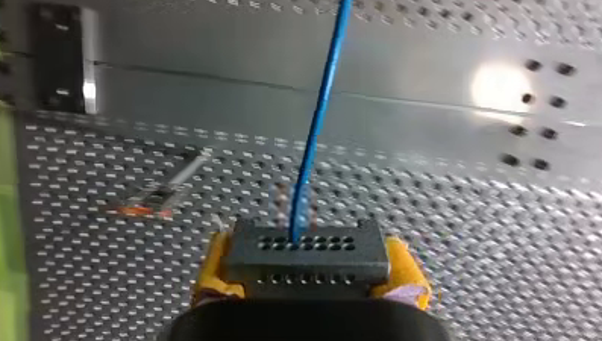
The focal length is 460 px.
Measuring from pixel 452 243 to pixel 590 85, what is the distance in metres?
0.196

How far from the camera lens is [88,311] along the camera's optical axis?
519 millimetres

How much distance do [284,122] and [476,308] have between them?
290mm

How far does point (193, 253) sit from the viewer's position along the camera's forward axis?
493 millimetres

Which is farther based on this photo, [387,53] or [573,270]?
[573,270]

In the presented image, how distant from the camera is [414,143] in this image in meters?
0.450

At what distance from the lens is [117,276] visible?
505 mm

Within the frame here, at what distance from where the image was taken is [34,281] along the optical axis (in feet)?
1.678

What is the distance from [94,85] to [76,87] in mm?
17

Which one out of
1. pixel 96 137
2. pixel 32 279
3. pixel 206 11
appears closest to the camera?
pixel 206 11

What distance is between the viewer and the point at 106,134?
462 mm

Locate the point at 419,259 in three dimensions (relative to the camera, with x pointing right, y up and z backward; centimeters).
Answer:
(12.6, -9.5, -48.3)

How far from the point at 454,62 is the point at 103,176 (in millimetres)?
365

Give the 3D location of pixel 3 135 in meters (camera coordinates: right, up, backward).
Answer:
(-0.302, 0.035, -0.467)

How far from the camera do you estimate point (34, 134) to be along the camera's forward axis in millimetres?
465

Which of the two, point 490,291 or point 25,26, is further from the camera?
point 490,291

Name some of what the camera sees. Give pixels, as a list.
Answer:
- blue cable (323,103)

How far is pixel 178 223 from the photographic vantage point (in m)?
0.485
